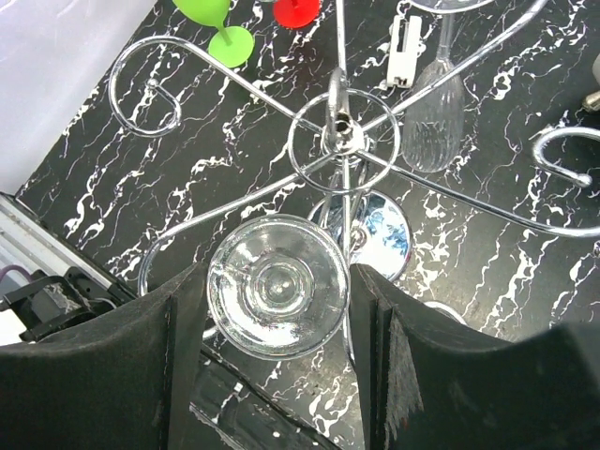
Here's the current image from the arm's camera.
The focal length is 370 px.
**What is the distance between the camera and the spot at pixel (x=427, y=128), in cm? No need to be exact. Number only.**
31

**Does the camera see the spot at pixel (x=562, y=29) from a shorter distance than the spot at pixel (x=53, y=343)? (yes/no)**
no

**Report the point-to-point distance between the spot at pixel (x=168, y=148) and the spot at pixel (x=427, y=128). Answer in cm. No need to be exact. Number only.**
41

